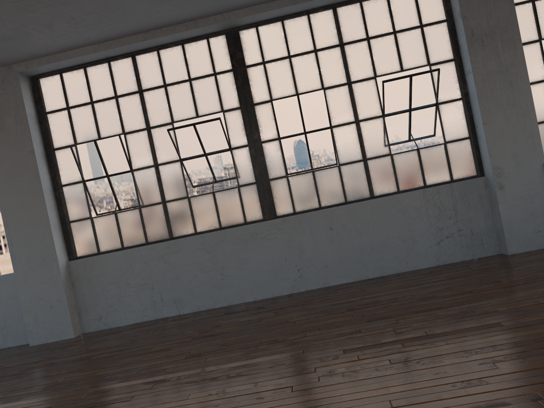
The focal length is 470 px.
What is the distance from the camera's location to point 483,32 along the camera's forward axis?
16.6ft

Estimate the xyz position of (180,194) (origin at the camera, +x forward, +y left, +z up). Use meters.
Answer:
(5.63, 1.10, 0.27)

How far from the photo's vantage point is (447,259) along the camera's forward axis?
210 inches

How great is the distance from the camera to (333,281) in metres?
5.45

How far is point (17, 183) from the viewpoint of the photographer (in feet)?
18.1

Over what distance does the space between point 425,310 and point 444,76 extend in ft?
9.76

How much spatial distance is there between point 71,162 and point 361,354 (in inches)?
171

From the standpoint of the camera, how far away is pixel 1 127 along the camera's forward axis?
18.0 feet

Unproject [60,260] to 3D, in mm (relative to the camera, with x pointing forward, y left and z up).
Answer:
(5558, 2492, -513)

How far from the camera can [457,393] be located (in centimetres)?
219

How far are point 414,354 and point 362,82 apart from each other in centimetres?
355

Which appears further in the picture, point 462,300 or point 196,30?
point 196,30

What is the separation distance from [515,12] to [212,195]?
3.87 m

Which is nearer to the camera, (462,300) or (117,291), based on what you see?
(462,300)

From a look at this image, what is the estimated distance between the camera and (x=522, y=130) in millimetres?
5062

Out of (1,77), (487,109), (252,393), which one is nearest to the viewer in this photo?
(252,393)

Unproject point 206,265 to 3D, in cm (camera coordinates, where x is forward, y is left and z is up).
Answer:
(555, 77, -58)

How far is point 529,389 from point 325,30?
176 inches

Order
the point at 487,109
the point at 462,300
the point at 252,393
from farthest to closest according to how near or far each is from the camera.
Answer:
the point at 487,109
the point at 462,300
the point at 252,393

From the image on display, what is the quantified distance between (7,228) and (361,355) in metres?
4.54

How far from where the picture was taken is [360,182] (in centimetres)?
546

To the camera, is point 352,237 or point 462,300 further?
point 352,237

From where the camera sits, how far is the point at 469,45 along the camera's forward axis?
5.08 m
